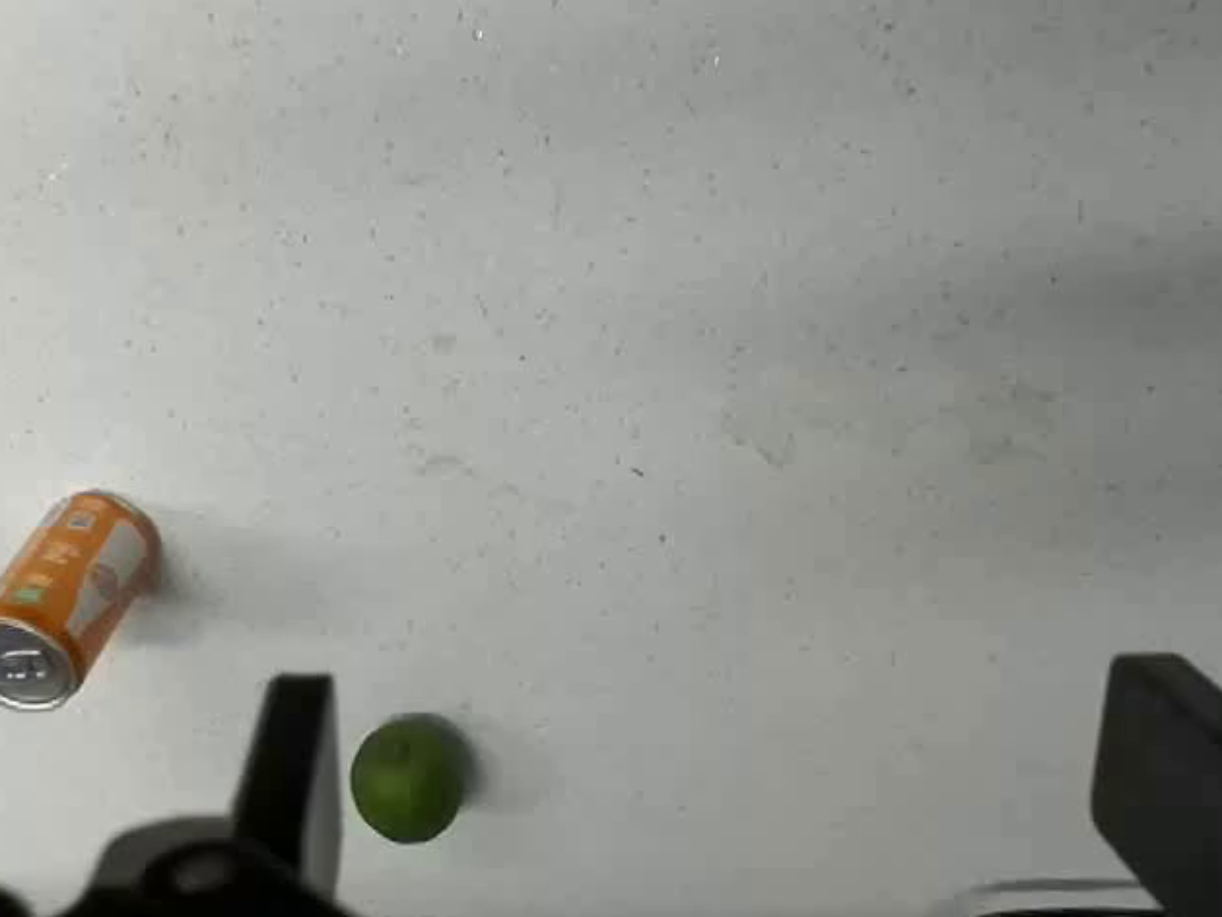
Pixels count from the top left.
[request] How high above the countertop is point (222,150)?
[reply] 0 millimeters
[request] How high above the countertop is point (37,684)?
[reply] 106 millimeters
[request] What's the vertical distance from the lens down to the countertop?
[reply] 550 millimeters
